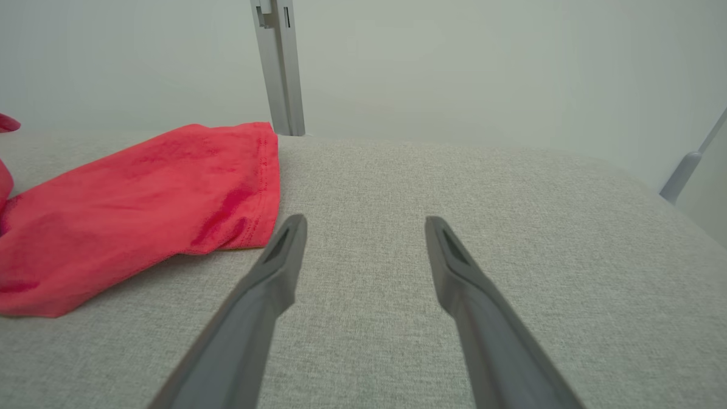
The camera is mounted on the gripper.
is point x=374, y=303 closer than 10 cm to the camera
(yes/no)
No
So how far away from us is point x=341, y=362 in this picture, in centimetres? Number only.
16.5
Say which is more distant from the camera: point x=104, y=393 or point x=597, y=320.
point x=597, y=320
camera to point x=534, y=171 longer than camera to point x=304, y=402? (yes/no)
Yes
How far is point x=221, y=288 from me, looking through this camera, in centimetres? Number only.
19.7
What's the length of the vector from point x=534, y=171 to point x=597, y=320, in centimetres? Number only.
19.3
